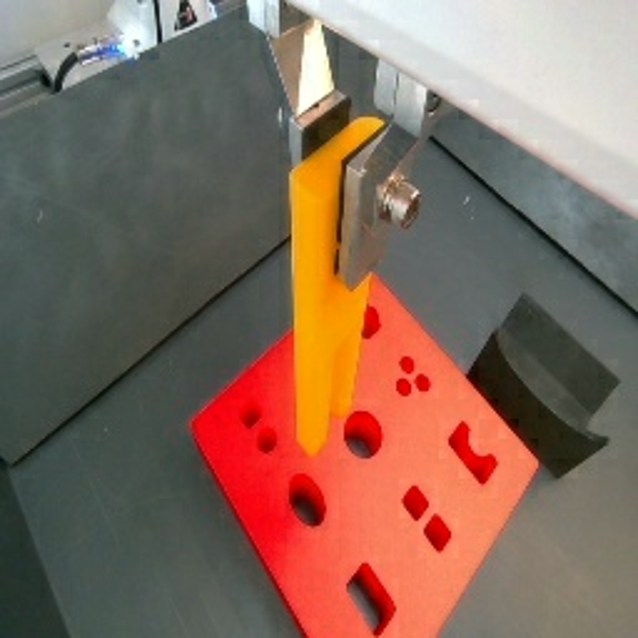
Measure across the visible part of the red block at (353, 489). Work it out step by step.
True span ≈ 22.5 cm
Opposite edges: (266, 564), (471, 390)
Span in pixels = √((471 − 266)² + (564 − 390)²) = 269 px
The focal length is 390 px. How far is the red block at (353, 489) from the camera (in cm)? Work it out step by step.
Distance from the camera = focal length × true span / span in pixels = 390 × 22.5 / 269 = 32.6 cm
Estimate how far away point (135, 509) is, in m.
0.36
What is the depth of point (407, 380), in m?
0.38
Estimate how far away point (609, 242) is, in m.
0.50
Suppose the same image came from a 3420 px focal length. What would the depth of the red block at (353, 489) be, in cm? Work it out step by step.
Distance from the camera = focal length × true span / span in pixels = 3420 × 22.5 / 269 = 286.1 cm
